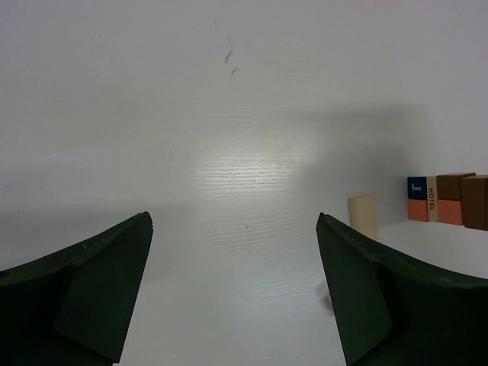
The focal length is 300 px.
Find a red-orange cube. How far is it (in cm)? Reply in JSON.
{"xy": [417, 206], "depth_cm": 40.7}
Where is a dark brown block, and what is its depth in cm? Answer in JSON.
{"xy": [447, 182], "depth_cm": 36.3}
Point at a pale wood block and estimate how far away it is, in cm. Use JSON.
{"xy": [363, 215], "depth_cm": 38.1}
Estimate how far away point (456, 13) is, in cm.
44.7
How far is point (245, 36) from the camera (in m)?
0.346
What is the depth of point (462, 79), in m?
0.452
